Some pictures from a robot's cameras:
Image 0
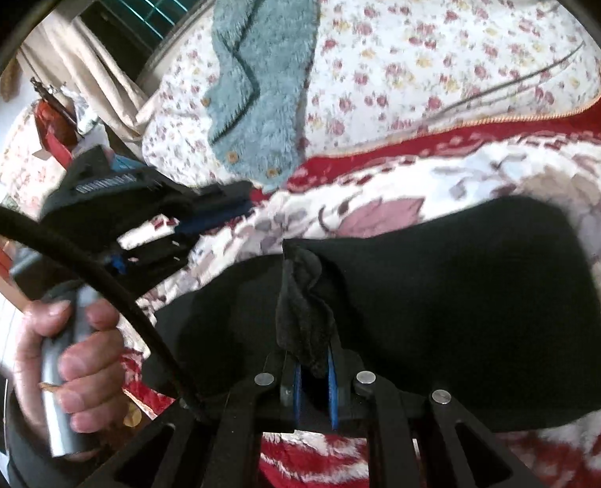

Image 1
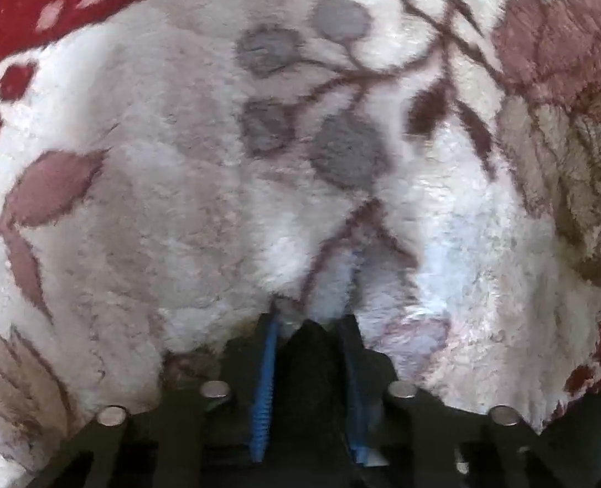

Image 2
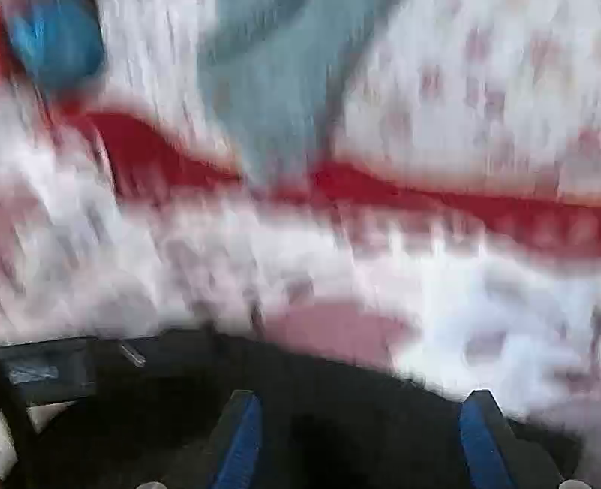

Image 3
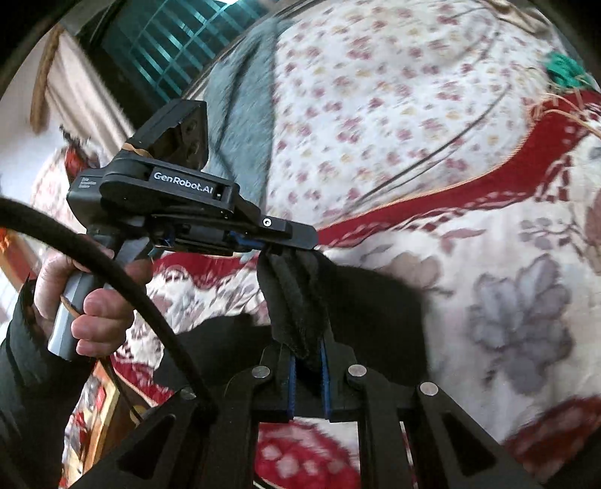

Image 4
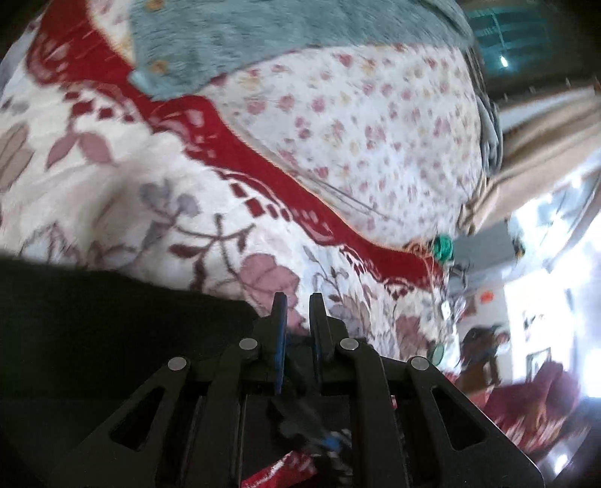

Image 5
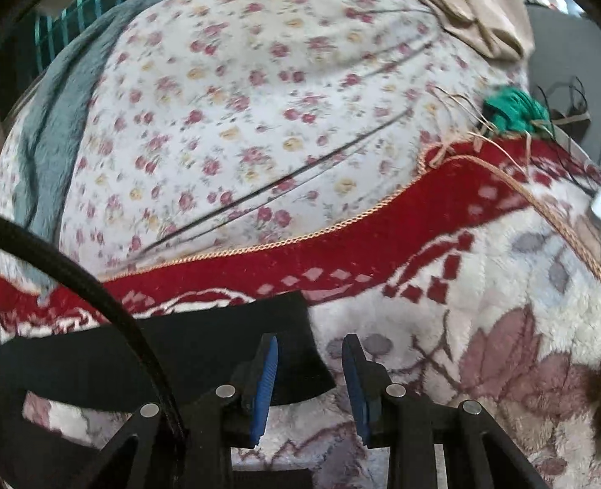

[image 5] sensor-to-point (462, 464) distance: 3.9 cm.
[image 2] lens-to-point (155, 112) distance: 68.2 cm.
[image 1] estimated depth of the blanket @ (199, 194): 9.1 cm.
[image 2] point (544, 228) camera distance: 30.0 cm.
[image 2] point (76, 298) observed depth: 38.0 cm.
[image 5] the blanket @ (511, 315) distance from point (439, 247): 11.5 cm.
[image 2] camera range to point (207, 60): 59.4 cm.
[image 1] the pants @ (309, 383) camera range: 9.2 cm.
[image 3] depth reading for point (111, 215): 9.9 cm.
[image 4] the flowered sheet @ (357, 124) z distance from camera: 40.6 cm.
